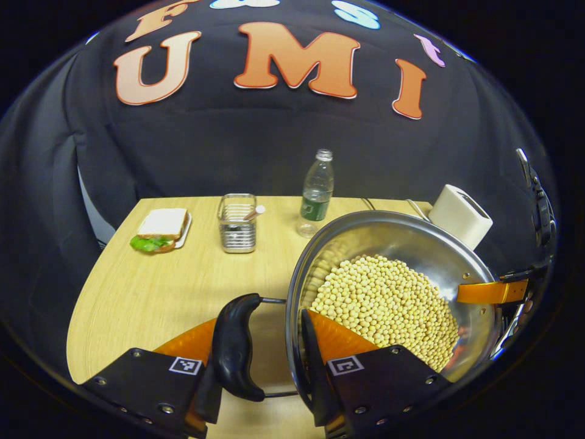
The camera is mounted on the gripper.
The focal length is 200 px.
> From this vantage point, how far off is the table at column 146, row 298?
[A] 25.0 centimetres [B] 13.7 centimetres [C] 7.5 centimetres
[A] 25.0 centimetres
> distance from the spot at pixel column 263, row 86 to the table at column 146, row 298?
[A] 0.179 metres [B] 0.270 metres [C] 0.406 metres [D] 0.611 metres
[D] 0.611 metres
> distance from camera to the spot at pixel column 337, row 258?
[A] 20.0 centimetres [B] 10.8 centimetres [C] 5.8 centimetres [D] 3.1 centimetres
[A] 20.0 centimetres
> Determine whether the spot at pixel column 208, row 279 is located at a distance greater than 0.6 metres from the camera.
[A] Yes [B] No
[B] No
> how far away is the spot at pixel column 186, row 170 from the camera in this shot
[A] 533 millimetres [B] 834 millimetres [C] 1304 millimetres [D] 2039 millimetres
[A] 533 millimetres
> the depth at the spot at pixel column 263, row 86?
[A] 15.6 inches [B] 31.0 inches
[A] 15.6 inches
